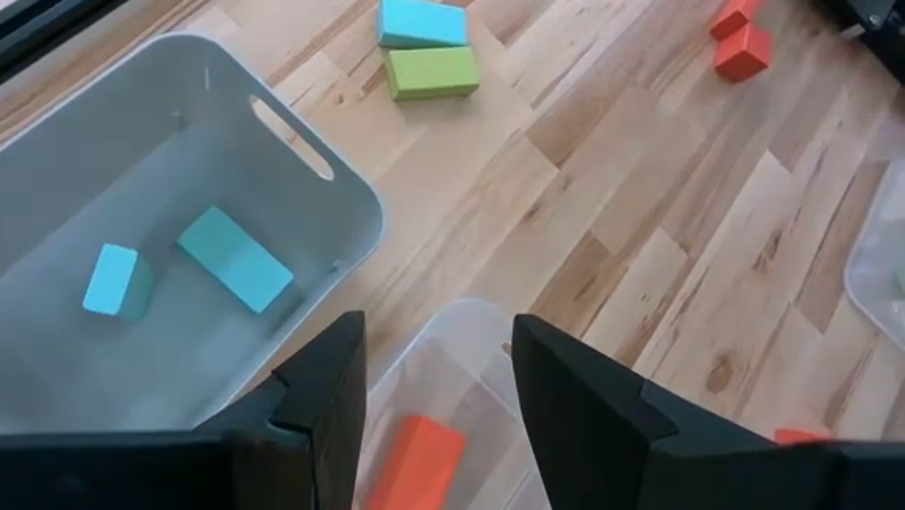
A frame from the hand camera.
Sideways direction for the block located at (219,244) to reach alignment with the gripper, in image terms: right.
The move from the cyan cube located at (121,283) to the block located at (219,244) in camera left/right, up/down and forward/back is 22 mm right, 18 mm up and 58 mm forward.
